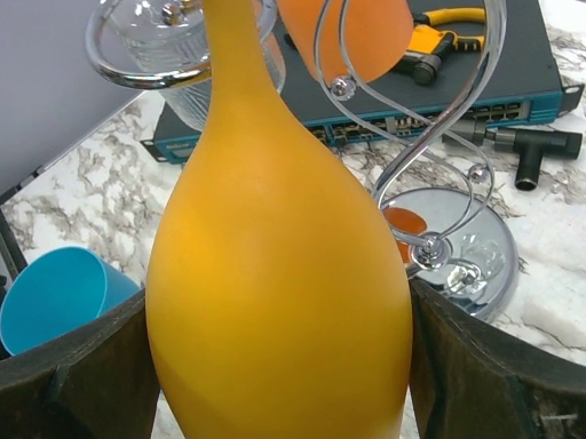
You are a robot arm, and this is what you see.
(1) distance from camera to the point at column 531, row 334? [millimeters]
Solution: Roughly 355 millimeters.
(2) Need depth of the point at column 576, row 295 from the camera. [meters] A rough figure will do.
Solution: 0.36 meters.
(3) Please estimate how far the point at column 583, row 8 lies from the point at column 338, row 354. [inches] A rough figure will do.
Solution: They're about 24 inches apart.
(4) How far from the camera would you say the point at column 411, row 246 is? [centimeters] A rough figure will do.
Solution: Looks like 40 centimeters.
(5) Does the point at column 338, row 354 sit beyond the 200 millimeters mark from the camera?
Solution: no
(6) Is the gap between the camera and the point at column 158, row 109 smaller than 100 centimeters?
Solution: yes
